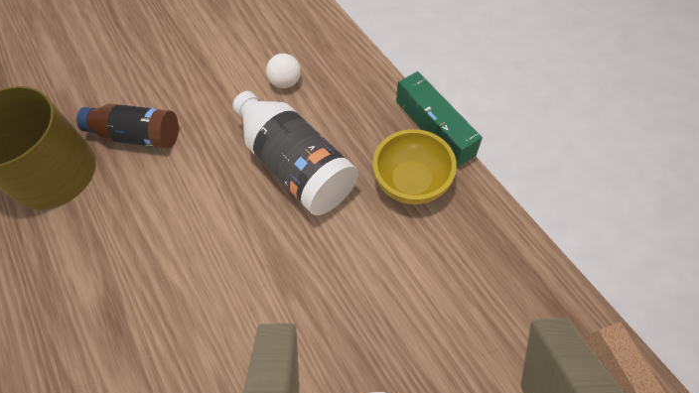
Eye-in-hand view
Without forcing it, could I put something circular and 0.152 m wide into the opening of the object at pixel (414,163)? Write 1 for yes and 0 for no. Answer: 0
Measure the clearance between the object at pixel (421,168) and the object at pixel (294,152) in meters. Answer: 0.017 m
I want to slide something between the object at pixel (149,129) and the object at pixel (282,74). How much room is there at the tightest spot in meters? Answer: 0.122 m
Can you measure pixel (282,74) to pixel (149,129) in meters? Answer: 0.170 m
